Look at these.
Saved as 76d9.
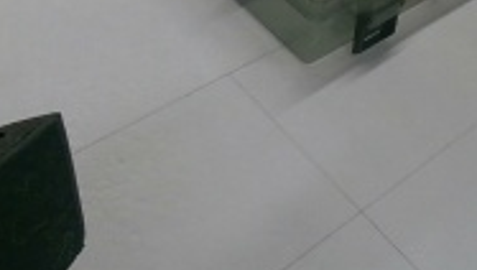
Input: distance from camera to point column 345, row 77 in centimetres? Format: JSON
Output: {"estimate_cm": 27.0}
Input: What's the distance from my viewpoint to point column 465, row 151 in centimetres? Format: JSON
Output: {"estimate_cm": 24.6}
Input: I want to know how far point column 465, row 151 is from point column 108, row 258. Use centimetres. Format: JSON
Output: {"estimate_cm": 16.2}
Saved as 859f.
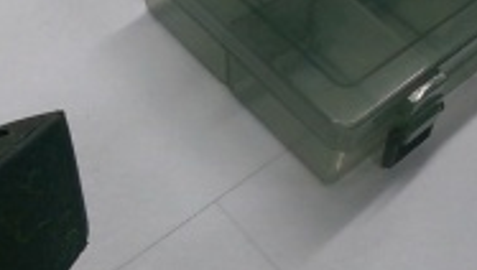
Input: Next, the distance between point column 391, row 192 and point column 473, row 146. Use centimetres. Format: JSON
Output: {"estimate_cm": 4.6}
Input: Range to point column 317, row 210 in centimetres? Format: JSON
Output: {"estimate_cm": 21.5}
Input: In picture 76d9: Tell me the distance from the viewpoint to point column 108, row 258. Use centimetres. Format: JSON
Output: {"estimate_cm": 21.2}
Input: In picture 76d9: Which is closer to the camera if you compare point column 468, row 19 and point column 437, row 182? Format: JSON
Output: {"estimate": "point column 437, row 182"}
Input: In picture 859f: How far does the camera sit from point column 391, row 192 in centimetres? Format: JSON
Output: {"estimate_cm": 22.0}
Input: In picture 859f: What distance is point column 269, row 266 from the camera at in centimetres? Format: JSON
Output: {"estimate_cm": 20.2}
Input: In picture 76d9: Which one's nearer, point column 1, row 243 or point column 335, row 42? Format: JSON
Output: {"estimate": "point column 1, row 243"}
